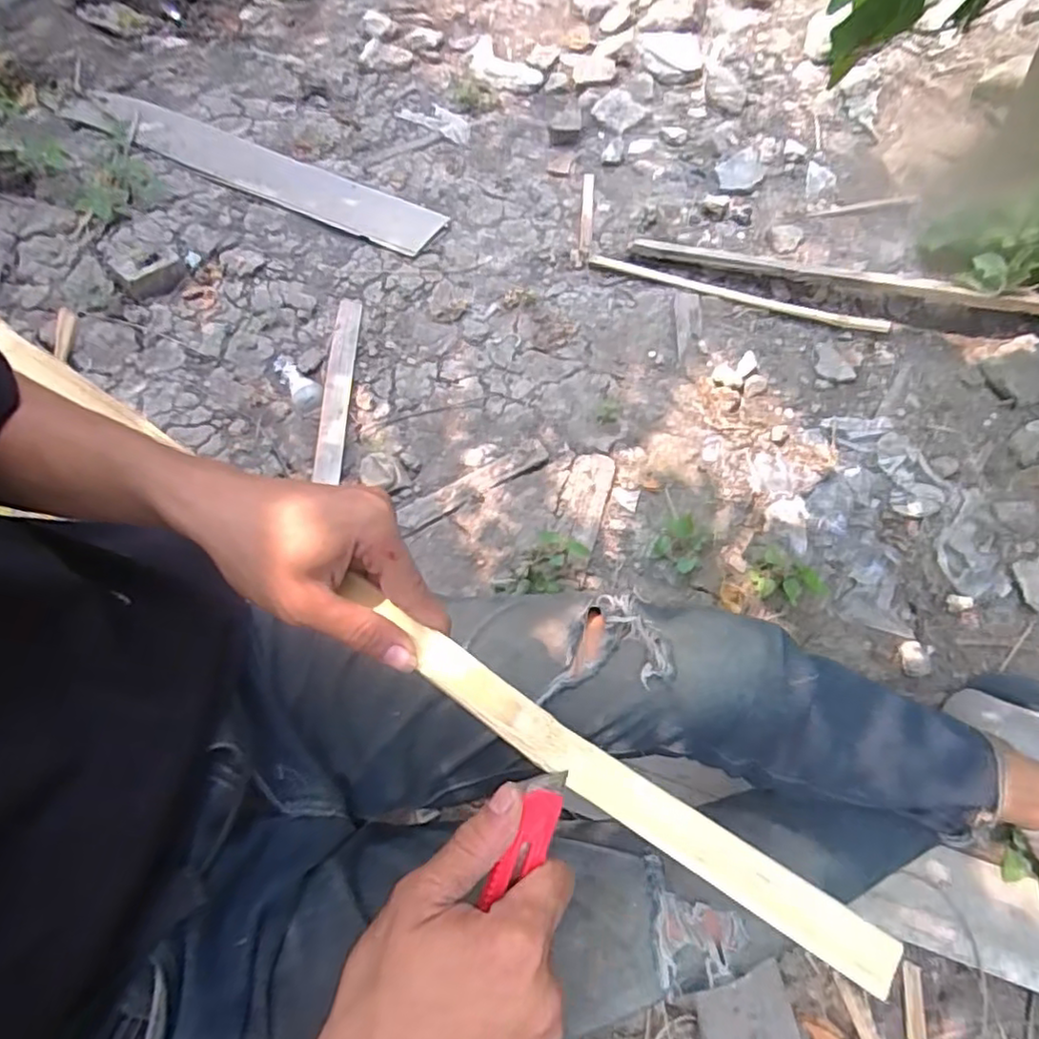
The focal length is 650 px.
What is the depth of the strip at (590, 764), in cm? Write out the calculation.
Edge pixels: (343, 593), (899, 969)
Actual size ≈ 32.5 cm
Size in the image = √((899 − 343)² + (969 − 593)²) = 671 px
Depth = focal length × actual size ÷ size in the image = 650 × 32.5 ÷ 671 = 31.5 cm
